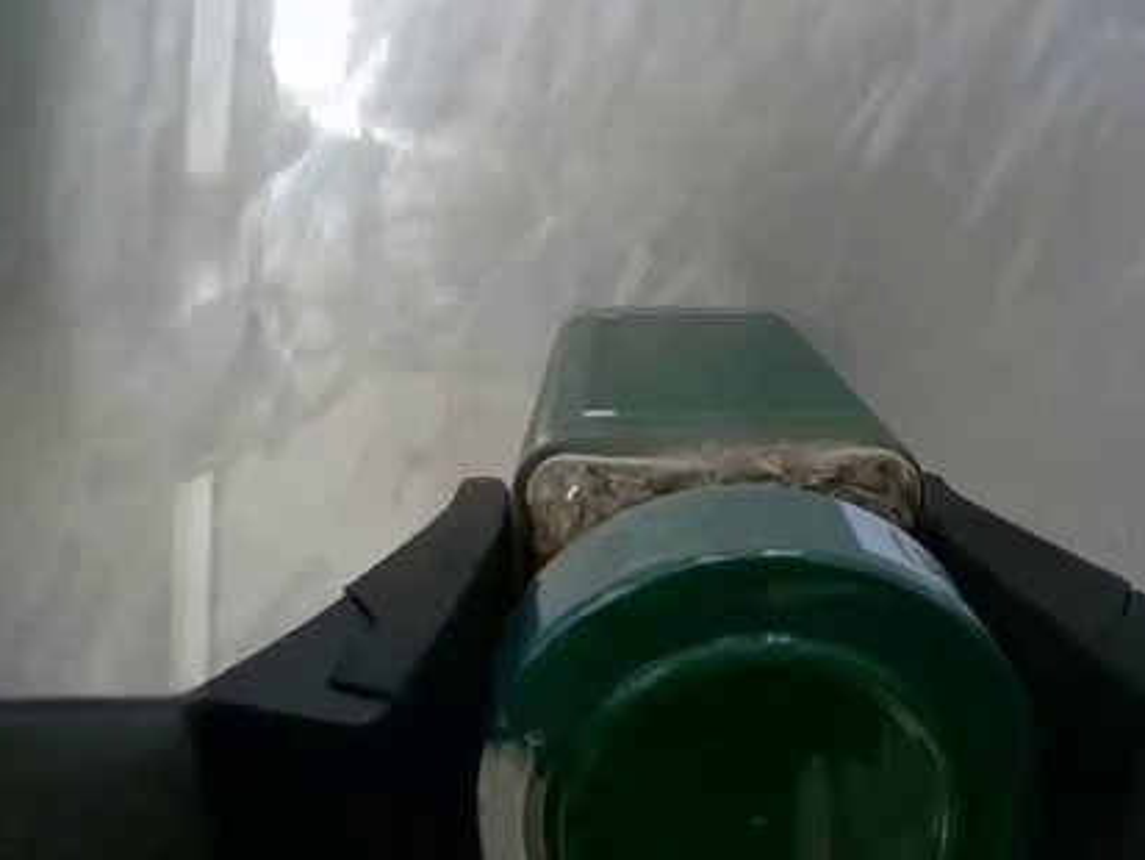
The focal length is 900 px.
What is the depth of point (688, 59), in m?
0.16
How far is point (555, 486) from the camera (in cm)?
8.6
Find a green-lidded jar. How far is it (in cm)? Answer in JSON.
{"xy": [763, 703], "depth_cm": 6.4}
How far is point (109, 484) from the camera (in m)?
0.17
